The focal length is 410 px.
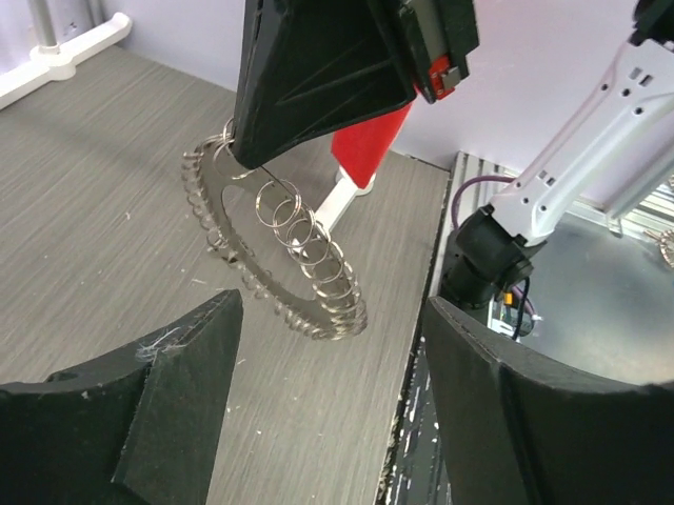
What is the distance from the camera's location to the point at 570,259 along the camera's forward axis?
0.648 meters

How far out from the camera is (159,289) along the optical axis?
47.5 cm

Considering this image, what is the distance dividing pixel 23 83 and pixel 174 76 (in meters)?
0.223

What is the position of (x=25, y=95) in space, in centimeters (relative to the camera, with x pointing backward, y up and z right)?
(-61.9, 24.1, -47.2)

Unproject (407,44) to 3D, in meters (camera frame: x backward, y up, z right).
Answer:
(-0.132, 0.067, 0.022)

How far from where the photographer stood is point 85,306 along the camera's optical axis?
0.445m

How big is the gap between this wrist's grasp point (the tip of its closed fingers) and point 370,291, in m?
0.389

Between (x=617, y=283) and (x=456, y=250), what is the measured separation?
10.74 inches

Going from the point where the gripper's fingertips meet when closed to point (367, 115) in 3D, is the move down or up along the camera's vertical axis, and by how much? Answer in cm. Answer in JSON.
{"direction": "up", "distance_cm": 7.5}

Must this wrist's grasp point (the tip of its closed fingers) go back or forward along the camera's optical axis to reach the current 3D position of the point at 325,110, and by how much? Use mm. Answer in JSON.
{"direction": "forward", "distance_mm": 22}

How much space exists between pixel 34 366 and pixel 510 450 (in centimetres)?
46.8

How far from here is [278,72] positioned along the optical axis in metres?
0.144

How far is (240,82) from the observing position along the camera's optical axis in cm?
16.2

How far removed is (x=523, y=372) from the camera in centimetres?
7.7

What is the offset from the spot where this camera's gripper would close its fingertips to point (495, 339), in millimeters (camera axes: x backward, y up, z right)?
(50, -4, 40)

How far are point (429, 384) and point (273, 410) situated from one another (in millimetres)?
180

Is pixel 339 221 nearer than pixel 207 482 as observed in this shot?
No

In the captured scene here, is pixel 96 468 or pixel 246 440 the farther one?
pixel 246 440

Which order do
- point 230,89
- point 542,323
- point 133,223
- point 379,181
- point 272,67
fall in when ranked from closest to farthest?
point 272,67, point 133,223, point 542,323, point 379,181, point 230,89

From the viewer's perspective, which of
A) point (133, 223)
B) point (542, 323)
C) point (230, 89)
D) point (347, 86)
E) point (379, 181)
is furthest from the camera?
point (230, 89)

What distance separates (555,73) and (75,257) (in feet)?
2.333

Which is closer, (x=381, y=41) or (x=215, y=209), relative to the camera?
(x=381, y=41)

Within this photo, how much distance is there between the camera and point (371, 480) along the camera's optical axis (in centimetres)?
40.1

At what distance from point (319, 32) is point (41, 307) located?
448mm

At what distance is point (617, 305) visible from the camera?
0.608m

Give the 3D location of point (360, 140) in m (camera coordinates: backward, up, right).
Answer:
(-0.454, 0.125, 0.026)

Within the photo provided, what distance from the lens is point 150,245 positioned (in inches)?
20.02
